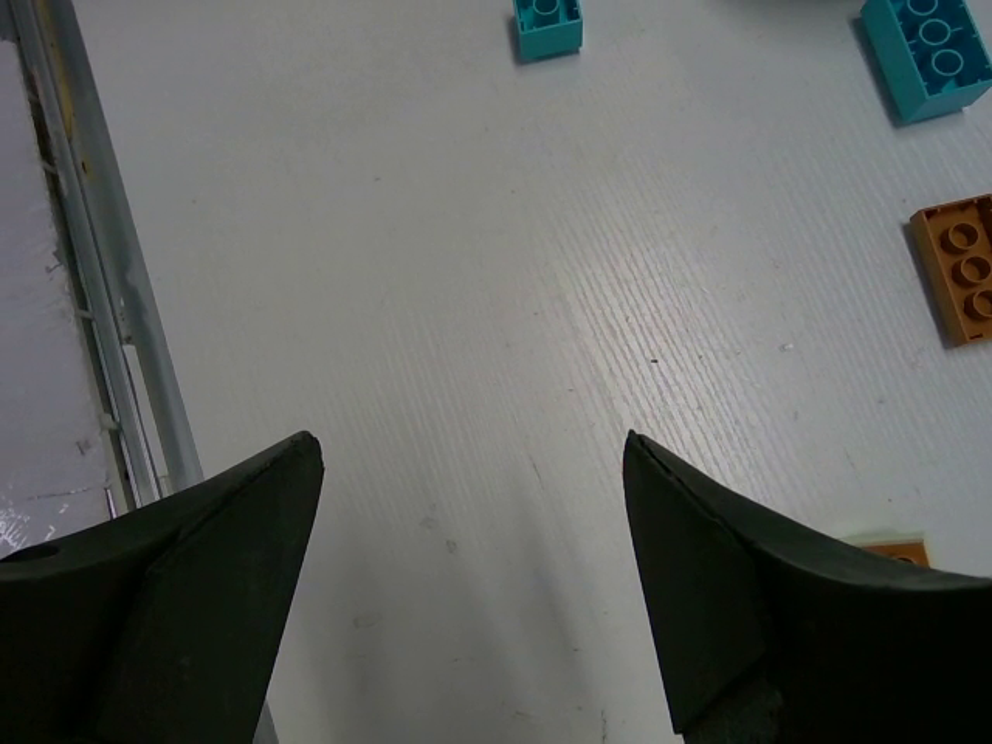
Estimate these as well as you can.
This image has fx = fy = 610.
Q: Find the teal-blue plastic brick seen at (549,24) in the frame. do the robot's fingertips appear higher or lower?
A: lower
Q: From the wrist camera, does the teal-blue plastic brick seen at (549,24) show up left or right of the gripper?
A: right
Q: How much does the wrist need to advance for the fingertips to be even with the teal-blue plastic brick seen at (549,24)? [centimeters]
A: 25
